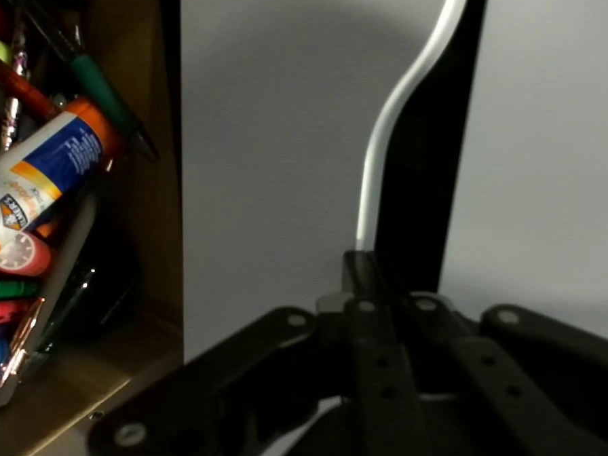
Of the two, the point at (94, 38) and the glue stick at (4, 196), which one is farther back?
the point at (94, 38)

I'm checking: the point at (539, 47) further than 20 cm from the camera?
no

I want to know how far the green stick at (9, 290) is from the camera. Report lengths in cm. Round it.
24 cm

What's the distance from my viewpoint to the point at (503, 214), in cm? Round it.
17 cm

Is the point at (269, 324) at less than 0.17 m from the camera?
yes

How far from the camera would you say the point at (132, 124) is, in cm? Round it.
22 cm

